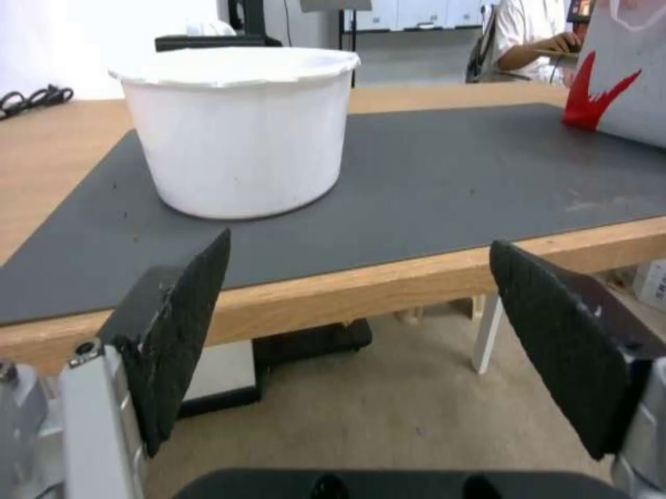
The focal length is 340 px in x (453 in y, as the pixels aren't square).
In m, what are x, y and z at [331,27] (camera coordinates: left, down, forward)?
(-0.001, -1.373, 2.745)

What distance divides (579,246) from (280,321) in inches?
9.99

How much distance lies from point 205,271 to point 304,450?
996 mm

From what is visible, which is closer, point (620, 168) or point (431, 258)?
point (431, 258)

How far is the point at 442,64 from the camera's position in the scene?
310.1 cm

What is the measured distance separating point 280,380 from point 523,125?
949 millimetres

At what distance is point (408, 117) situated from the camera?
588mm

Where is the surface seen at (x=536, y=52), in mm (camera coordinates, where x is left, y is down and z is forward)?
(-1046, -763, 1705)

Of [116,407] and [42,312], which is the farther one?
[42,312]

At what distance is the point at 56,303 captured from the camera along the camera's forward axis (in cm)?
21.9

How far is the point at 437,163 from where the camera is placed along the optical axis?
41.7 cm

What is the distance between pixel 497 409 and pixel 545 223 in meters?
0.975

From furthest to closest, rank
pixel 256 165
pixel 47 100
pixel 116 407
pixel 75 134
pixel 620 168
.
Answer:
pixel 47 100
pixel 75 134
pixel 620 168
pixel 256 165
pixel 116 407

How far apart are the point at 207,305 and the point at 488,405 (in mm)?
1220

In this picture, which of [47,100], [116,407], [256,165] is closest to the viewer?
[116,407]

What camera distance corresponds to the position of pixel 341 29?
261.0 centimetres

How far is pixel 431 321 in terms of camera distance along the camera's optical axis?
1429mm

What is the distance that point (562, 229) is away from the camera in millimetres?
296

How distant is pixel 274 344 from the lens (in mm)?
1251

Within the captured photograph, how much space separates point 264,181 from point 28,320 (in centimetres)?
17.2

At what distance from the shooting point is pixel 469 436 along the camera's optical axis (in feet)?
3.408

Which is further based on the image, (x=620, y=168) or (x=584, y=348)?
(x=620, y=168)

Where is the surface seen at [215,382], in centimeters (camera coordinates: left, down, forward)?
(37.6, 32.0, 109.9)
